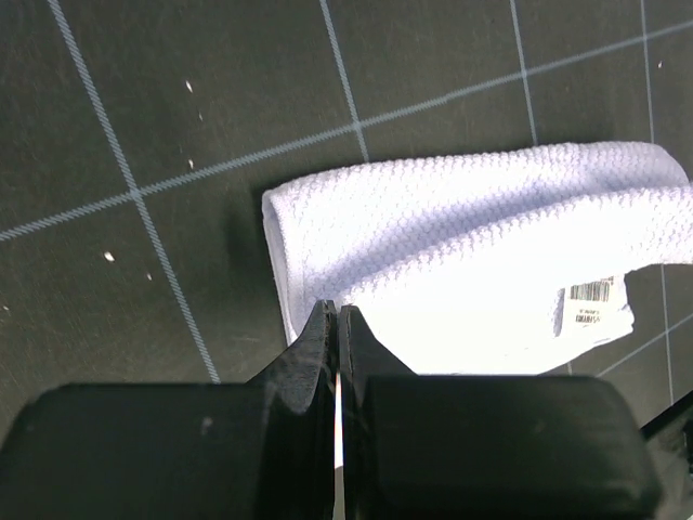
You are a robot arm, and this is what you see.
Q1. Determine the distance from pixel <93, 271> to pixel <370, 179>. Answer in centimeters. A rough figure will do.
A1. 12 cm

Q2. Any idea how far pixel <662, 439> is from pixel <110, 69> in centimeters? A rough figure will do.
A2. 46 cm

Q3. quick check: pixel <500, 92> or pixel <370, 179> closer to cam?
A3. Pixel <370, 179>

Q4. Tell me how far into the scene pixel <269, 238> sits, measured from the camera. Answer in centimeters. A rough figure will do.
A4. 19 cm

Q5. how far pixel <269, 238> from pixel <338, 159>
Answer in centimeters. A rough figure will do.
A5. 5 cm

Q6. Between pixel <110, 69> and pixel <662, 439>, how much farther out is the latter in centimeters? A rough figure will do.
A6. 19 cm

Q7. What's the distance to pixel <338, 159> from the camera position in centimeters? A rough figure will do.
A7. 20 cm

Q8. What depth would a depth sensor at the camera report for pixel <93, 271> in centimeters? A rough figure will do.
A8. 17 cm

